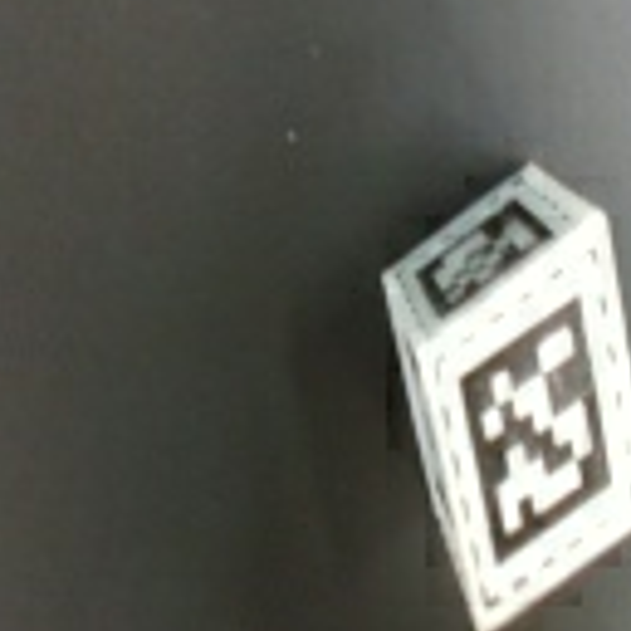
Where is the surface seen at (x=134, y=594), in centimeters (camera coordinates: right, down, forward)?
(-3.5, 3.1, 15.0)

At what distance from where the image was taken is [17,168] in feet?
0.45

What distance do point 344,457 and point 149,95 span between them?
53 millimetres

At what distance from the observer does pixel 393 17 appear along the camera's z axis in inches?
5.50

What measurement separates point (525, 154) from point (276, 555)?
0.211ft

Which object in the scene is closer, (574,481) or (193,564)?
(574,481)

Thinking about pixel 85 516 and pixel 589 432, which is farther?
pixel 85 516

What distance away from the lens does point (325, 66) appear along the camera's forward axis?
0.14 meters

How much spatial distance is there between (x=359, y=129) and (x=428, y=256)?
18 mm

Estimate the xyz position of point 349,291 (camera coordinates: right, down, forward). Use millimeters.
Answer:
(6, -3, 146)

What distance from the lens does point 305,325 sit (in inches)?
5.73

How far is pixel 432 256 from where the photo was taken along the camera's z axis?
0.464 feet

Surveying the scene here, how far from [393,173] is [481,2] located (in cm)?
2.3

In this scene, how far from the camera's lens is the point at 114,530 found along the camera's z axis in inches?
5.81

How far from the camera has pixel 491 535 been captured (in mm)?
123

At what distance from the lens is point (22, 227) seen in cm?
13.8

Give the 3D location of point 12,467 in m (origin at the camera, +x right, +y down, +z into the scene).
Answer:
(-0.057, 0.016, 0.144)

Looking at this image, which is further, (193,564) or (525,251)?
(193,564)

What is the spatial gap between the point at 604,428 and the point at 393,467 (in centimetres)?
4.3

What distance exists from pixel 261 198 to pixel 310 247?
0.41 inches

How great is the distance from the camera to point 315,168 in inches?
5.59
